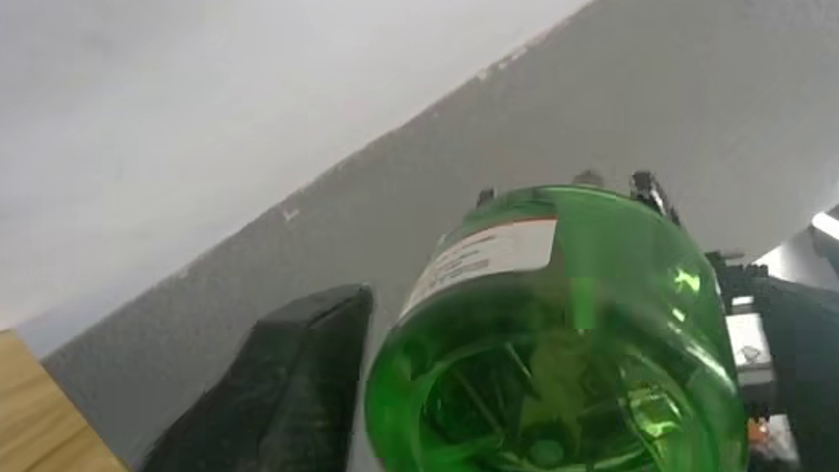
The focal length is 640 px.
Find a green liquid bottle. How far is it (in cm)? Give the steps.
Location: (552, 379)
Endpoints: (366, 418), (731, 348)
Span in pixels = √((731 - 366)² + (418 - 348)²) = 372 px
Actual span ≈ 4.9 cm
Depth = focal length · actual span / span in pixels = 640 · 4.9 / 372 = 8.4 cm
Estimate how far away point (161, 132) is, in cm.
29.7
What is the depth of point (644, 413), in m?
0.080
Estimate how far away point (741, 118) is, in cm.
72.9
